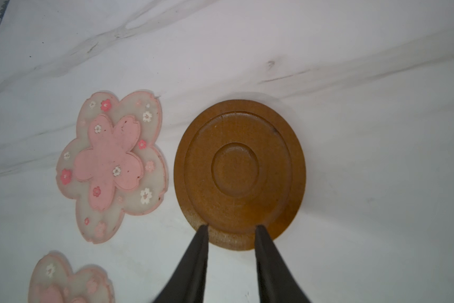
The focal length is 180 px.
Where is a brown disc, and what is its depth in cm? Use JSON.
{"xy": [239, 167], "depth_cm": 14.3}
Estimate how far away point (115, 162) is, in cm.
18.8
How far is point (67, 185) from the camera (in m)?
0.205
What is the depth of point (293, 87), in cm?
14.5
